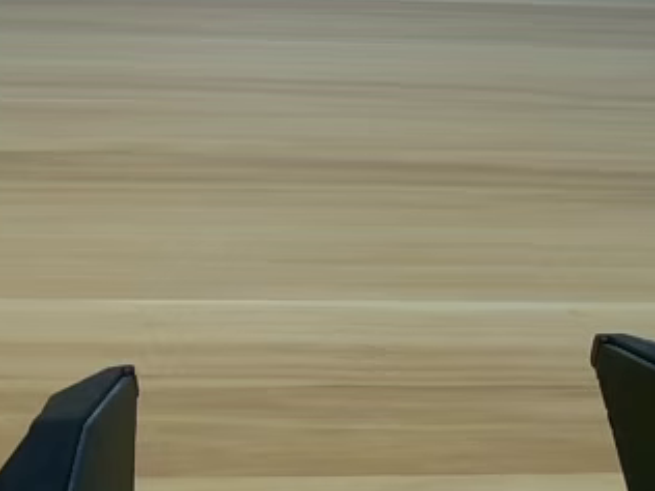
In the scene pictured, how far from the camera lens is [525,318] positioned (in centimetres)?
29.7

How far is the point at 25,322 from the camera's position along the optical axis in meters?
0.269

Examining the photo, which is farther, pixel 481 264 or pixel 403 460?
pixel 481 264

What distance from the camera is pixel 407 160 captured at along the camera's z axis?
1.260 feet

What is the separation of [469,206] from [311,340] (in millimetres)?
112

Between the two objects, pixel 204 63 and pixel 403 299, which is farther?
pixel 204 63

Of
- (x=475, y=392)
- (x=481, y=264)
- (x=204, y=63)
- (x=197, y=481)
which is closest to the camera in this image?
(x=197, y=481)

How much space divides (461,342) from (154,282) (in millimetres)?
113

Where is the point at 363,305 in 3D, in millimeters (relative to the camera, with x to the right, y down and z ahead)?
(13, 22, 298)

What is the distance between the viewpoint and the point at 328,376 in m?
0.267

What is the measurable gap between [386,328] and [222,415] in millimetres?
71

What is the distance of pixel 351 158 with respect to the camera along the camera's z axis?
0.383 m

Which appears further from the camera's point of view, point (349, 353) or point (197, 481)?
point (349, 353)

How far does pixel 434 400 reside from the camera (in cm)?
26.1

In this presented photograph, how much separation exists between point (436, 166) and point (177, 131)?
0.398 feet

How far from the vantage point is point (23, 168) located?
0.352 metres

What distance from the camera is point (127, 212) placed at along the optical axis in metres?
0.337

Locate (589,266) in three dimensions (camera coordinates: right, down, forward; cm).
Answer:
(10.3, 0.9, 33.0)

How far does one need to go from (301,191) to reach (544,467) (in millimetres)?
165

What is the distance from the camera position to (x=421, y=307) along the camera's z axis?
298 millimetres

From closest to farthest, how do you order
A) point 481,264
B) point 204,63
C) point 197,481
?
1. point 197,481
2. point 481,264
3. point 204,63

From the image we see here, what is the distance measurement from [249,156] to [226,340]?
12.4 cm

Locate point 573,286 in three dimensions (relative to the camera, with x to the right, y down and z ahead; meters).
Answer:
(0.092, 0.016, 0.315)
